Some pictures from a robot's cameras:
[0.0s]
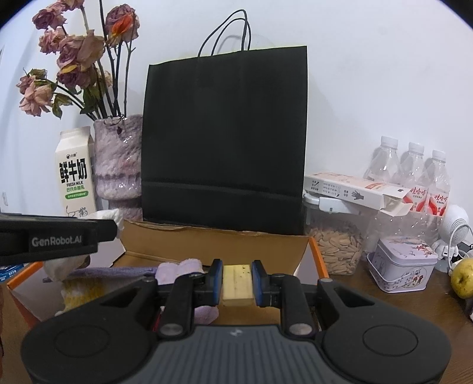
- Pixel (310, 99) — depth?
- Around 13.1 in
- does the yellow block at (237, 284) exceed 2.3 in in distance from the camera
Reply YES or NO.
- YES
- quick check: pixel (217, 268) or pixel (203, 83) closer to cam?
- Pixel (217, 268)
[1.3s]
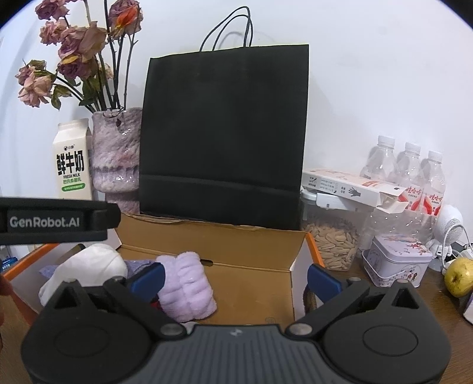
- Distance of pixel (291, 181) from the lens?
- Around 10.8 in
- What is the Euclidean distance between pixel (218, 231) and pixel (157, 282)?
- Around 7.5 in
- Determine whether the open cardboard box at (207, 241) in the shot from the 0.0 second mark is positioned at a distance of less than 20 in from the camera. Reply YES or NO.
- YES
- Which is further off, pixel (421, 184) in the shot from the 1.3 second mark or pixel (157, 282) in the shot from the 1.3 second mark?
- Pixel (421, 184) in the shot from the 1.3 second mark
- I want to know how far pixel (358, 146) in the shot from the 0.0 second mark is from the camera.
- Around 13.4 in
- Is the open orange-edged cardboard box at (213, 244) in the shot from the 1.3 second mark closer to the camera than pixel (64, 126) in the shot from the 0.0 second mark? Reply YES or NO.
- YES
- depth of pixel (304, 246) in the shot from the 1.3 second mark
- Around 11.3 in
